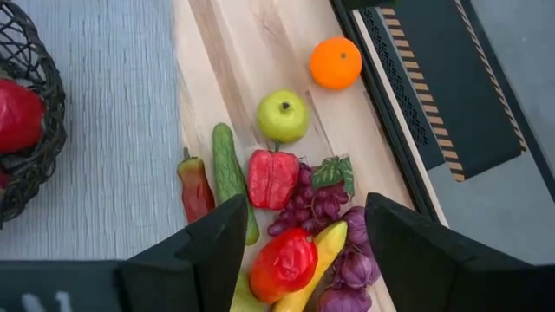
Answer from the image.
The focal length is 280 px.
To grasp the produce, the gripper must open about 0.064 meters.
